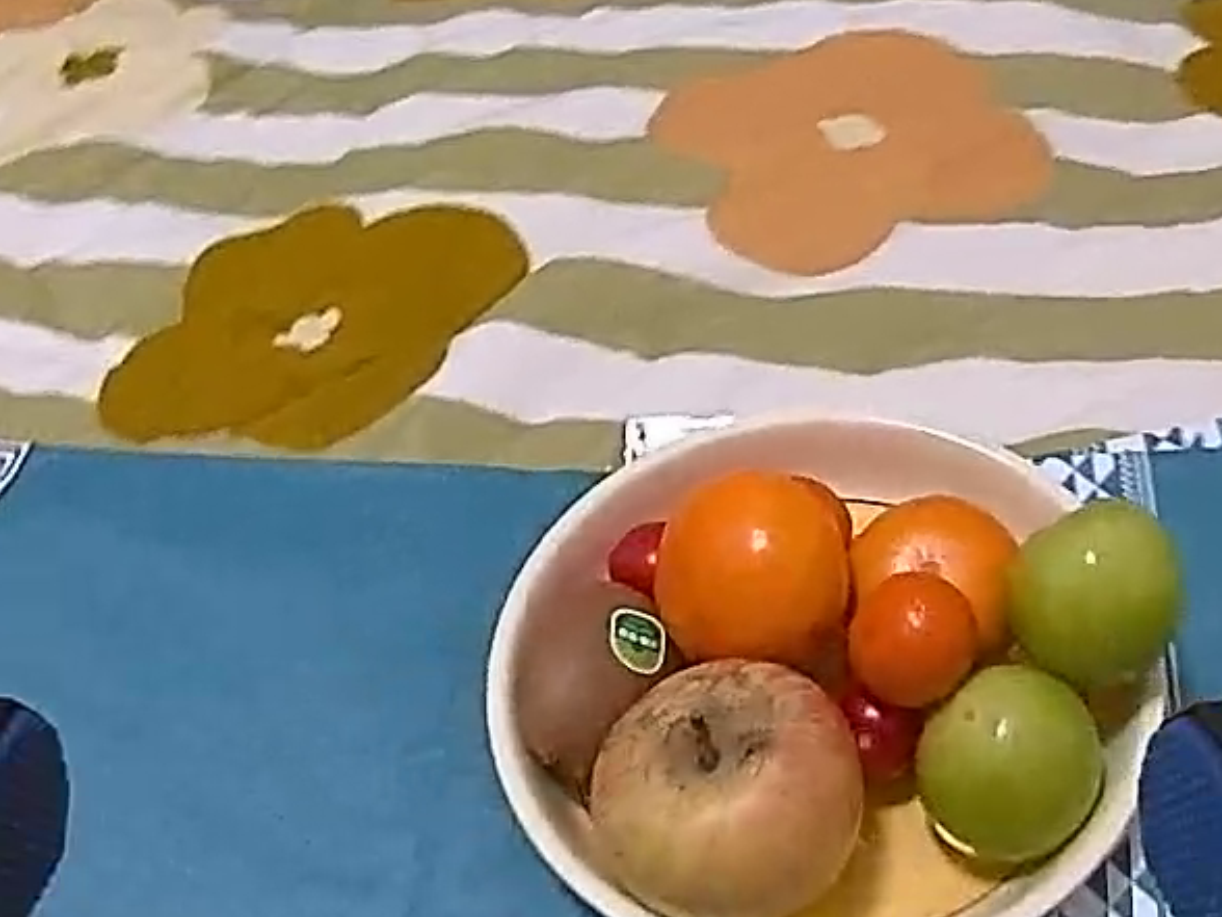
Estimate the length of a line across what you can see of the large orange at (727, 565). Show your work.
Actual span ≈ 5.4 cm
Opposite edges: (659, 562), (848, 572)
Span in the image = sqrt((848 - 659)^2 + (572 - 562)^2) = 189 px
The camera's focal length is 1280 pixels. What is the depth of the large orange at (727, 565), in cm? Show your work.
Distance from the camera = focal length * actual span / span in the image = 1280 * 5.4 / 189 = 36.6 cm
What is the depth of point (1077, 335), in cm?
74.0
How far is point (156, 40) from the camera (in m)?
1.153
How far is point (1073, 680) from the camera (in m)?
0.328
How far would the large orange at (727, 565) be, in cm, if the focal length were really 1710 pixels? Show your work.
Distance from the camera = focal length * actual span / span in the image = 1710 * 5.4 / 189 = 48.9 cm
